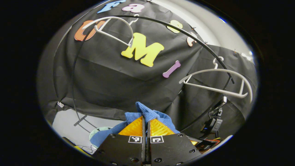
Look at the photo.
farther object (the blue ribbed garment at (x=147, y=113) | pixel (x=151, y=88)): pixel (x=151, y=88)
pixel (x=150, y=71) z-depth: 30.0in
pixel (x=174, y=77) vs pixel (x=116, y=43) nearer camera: pixel (x=116, y=43)
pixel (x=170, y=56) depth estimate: 28.7in
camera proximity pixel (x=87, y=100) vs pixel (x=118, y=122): pixel (x=87, y=100)
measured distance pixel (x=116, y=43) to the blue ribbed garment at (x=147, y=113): 25.2in
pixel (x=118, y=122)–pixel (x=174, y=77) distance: 49.8in
